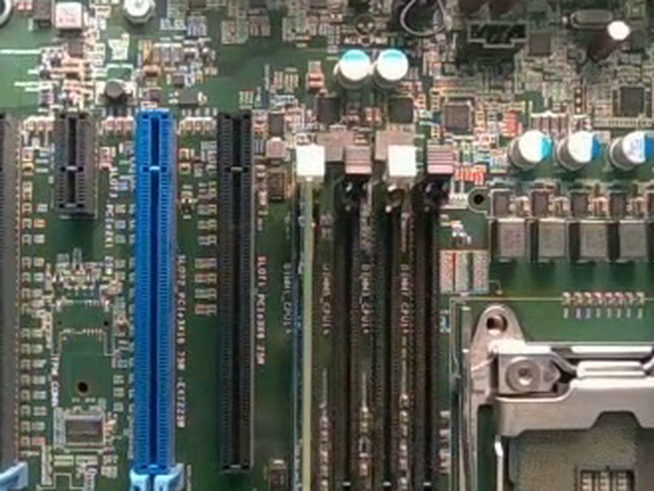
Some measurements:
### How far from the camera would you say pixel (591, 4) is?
8.5in

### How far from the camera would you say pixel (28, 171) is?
7.9in

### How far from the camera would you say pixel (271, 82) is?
8.2in

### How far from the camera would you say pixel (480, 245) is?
8.2in

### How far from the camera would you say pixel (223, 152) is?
7.8in

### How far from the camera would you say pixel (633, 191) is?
8.4in

